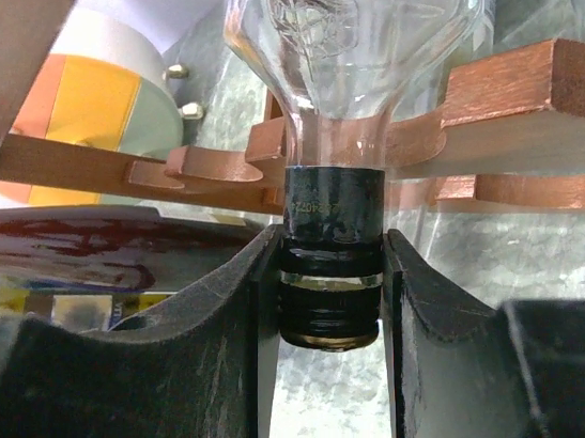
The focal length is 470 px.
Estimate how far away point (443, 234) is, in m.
0.29
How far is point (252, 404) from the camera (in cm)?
9.9
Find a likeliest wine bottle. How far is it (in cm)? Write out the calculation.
Location: (107, 248)
Edges: (74, 288), (76, 207)
Size in the image = √((76 - 74)² + (288 - 207)²) = 81 px
Real size ≈ 6.4 cm
Distance = focal length · real size / size in the image = 470 · 6.4 / 81 = 37.1 cm
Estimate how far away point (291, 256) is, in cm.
12.8
